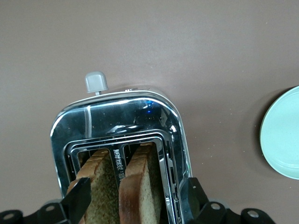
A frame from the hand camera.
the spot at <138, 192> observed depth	16.6 cm.
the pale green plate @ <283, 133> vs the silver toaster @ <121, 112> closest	The silver toaster.
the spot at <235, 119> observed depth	37.3 cm.
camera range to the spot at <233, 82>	36.0 cm.
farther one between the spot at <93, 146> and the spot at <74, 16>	The spot at <74, 16>.
